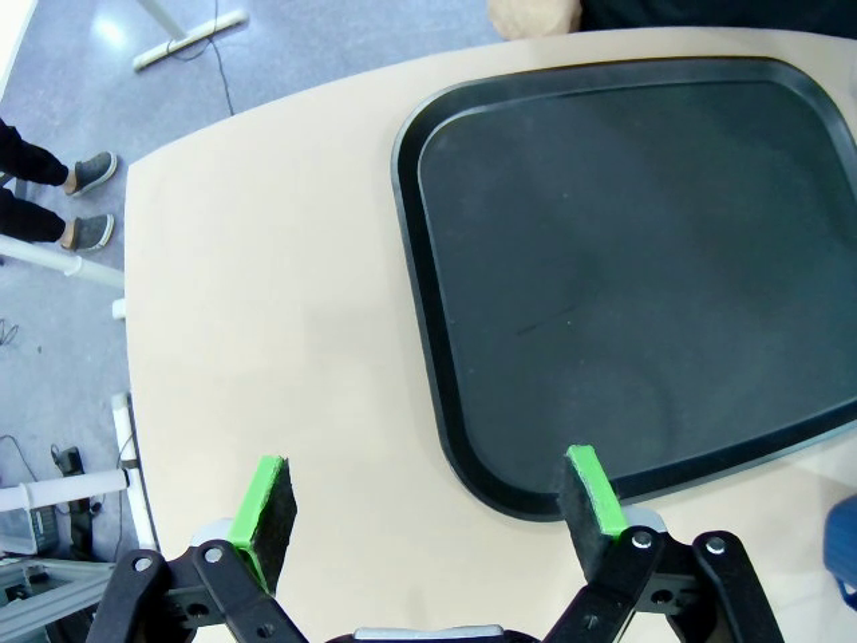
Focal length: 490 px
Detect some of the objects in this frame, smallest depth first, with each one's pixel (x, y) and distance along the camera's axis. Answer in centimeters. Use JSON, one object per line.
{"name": "black tray", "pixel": [650, 264], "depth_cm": 26.1}
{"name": "gray shoe", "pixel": [91, 233], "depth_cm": 133.5}
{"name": "gray shoe", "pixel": [97, 170], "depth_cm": 135.7}

